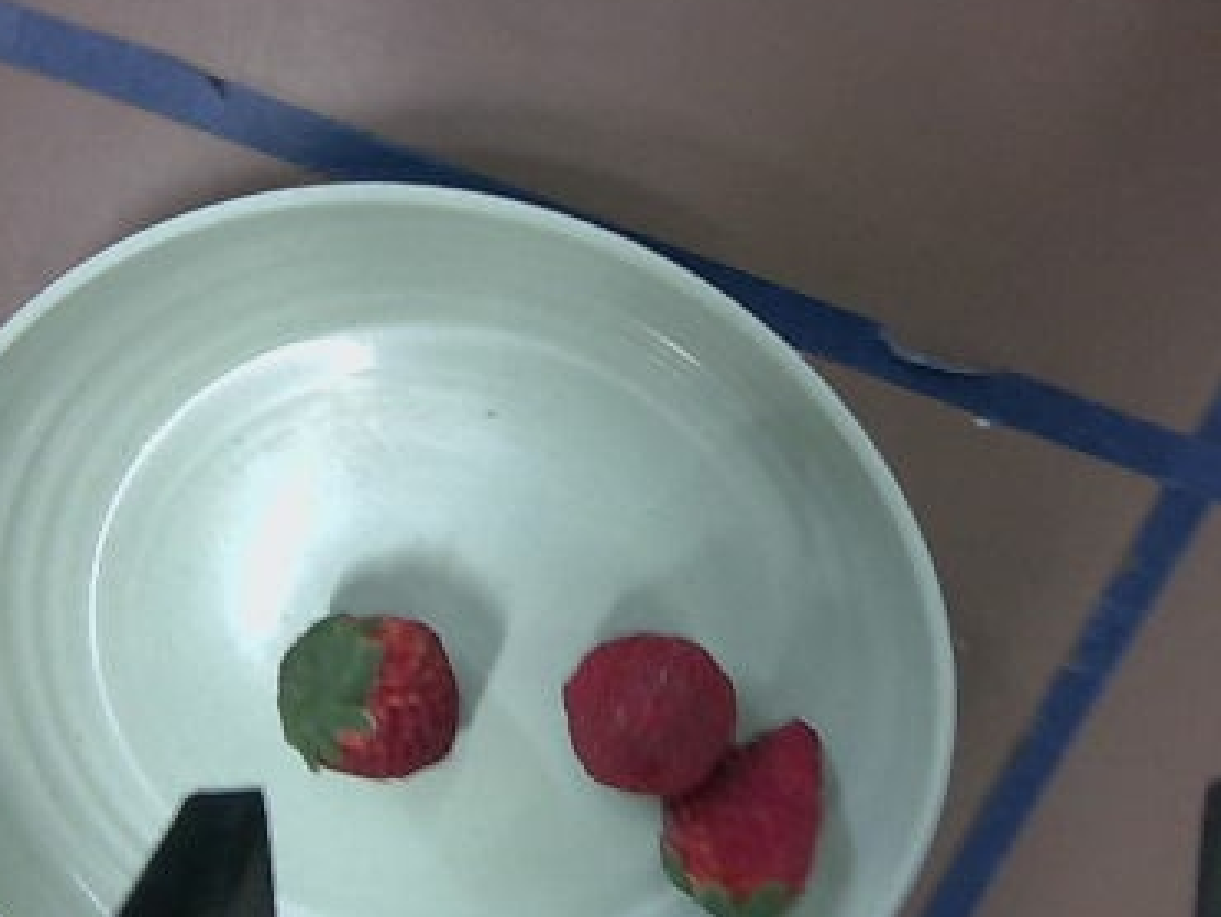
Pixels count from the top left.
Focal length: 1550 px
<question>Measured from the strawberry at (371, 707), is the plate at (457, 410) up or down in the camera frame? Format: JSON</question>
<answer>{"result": "up"}</answer>
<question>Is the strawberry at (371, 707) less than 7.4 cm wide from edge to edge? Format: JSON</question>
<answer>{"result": true}</answer>
